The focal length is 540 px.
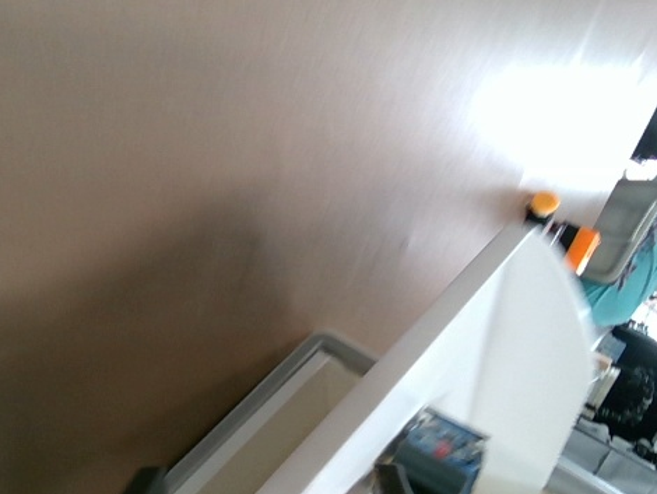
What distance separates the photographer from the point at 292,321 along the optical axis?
42.3 centimetres

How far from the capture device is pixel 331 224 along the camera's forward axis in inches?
16.13

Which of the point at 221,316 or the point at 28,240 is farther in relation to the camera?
the point at 221,316

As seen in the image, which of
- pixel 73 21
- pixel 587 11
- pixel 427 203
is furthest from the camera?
pixel 587 11

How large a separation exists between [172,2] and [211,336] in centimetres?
19.9

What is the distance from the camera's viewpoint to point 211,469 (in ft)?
1.216

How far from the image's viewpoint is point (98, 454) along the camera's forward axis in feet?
1.011

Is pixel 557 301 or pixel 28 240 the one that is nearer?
pixel 28 240

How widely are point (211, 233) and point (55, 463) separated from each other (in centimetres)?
15.5

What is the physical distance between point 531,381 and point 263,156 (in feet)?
0.655

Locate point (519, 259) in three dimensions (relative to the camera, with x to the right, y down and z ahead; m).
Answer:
(0.088, 0.006, 0.253)

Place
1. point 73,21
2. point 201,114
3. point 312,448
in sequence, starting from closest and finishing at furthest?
point 312,448
point 73,21
point 201,114

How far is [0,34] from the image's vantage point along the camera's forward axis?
7.34 inches

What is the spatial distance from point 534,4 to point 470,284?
1.367 ft

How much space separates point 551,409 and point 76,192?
28.5 centimetres

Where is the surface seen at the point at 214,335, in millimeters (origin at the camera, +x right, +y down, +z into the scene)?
(-75, 58, 351)

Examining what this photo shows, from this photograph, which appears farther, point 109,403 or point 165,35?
point 109,403

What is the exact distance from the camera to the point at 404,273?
0.563 meters

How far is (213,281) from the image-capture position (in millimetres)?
328

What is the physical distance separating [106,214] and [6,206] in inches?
1.83

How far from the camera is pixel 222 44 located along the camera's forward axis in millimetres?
263

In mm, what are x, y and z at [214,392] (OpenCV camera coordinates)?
(-82, 104, 379)

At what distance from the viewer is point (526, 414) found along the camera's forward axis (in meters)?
0.317
